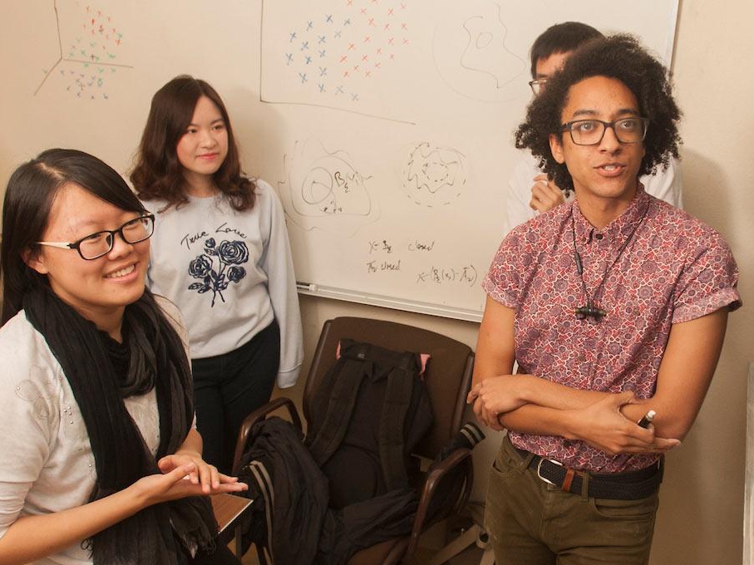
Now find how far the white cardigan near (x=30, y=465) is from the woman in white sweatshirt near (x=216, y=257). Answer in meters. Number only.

1.163

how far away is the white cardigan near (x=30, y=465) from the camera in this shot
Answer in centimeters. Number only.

134.4

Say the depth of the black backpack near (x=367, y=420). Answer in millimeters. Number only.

2389

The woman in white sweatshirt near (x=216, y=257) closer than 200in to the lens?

yes

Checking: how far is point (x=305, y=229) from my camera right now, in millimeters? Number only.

2653

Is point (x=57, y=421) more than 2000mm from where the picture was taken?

no

